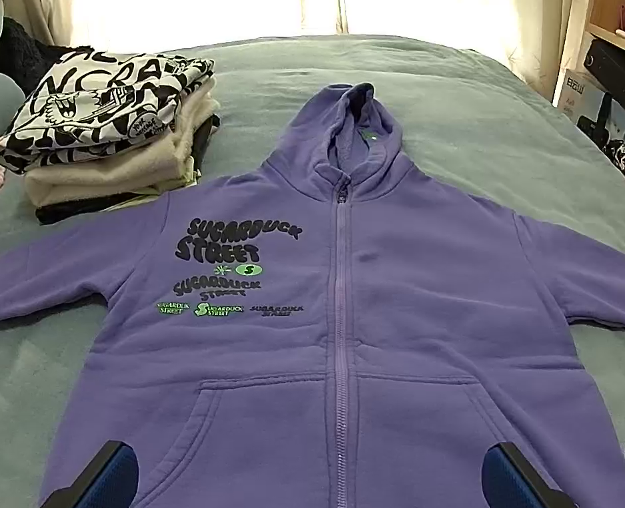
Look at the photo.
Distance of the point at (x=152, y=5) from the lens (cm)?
About 113 centimeters.
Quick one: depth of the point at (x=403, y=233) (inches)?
It's roughly 19 inches from the lens.
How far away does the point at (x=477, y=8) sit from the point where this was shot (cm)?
The point at (x=477, y=8) sits about 112 centimeters away.
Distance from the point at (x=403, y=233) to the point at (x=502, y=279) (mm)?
About 126 millimeters apart.
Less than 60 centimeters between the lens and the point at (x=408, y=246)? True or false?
true
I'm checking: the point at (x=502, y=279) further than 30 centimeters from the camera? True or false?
true
